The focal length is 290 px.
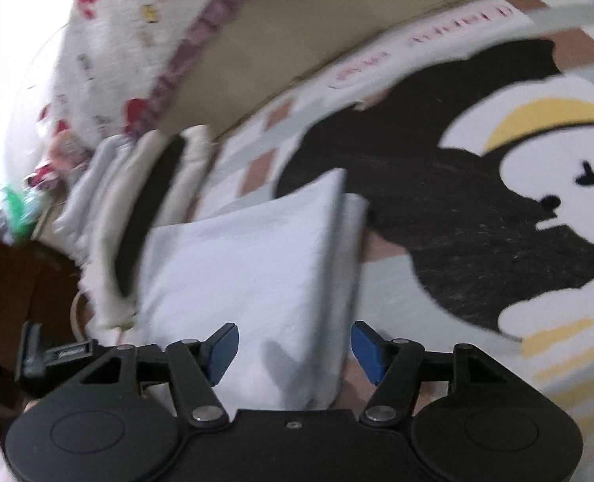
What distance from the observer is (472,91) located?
0.178 metres

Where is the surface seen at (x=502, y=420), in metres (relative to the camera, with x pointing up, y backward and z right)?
(-0.037, -0.042, 0.045)

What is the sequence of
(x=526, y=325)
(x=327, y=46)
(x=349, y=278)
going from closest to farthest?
(x=526, y=325) < (x=349, y=278) < (x=327, y=46)

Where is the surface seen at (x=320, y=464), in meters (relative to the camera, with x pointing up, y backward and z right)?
(-0.038, -0.040, 0.004)

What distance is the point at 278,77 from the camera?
473 mm

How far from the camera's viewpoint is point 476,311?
4.68 inches

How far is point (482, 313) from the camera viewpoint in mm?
116

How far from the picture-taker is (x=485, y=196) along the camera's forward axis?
142 millimetres

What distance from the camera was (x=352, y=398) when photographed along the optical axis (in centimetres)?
14.2

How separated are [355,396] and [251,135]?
18.27 inches

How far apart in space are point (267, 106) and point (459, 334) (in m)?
0.529

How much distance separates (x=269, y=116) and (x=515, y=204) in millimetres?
445

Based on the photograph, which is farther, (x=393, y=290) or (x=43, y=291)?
(x=43, y=291)

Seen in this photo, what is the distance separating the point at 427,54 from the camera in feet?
0.794

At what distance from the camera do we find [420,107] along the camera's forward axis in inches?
8.47

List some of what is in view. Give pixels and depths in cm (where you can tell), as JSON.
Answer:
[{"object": "folded white garment", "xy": [251, 273]}, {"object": "checked cartoon rug", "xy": [436, 210], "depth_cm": 16.4}]

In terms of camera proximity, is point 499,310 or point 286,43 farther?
point 286,43
